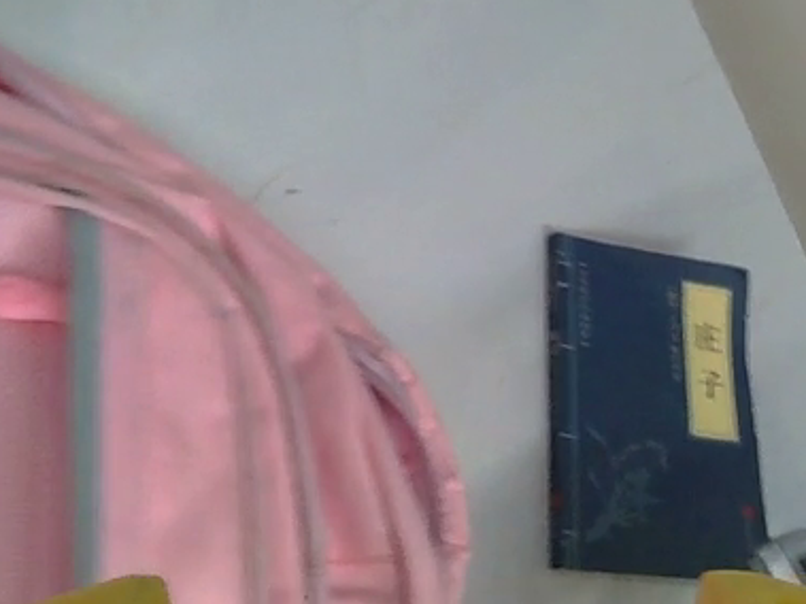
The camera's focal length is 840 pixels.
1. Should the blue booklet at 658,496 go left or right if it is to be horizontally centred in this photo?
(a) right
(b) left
b
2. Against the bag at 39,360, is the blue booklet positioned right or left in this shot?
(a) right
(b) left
a
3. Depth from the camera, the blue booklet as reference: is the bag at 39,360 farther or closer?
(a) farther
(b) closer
b
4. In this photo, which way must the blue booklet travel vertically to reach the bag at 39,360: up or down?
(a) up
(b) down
a
